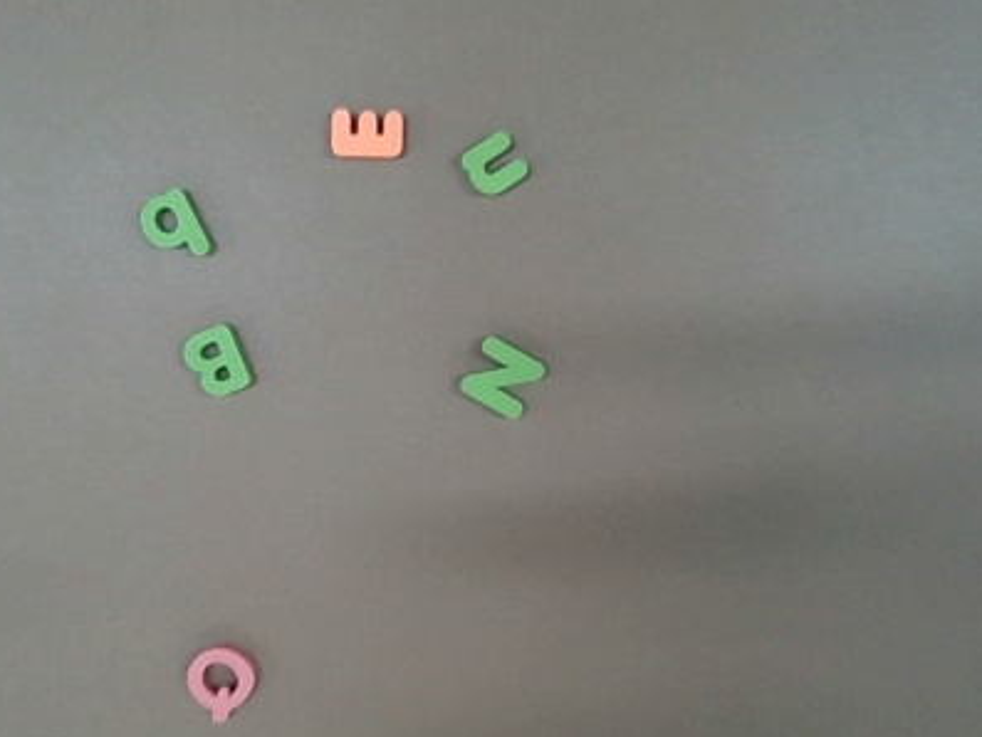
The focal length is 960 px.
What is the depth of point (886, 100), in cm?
43.1
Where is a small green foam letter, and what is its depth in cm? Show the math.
Location: (213, 354)
Edges: (203, 333), (231, 393)
Size in the image = sqrt((231 - 203)^2 + (393 - 333)^2) = 66 px
Physical size: about 3.1 cm
Depth = focal length * physical size / size in the image = 960 * 3.1 / 66 = 45.1 cm
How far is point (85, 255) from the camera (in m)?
0.446
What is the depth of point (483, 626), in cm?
47.4
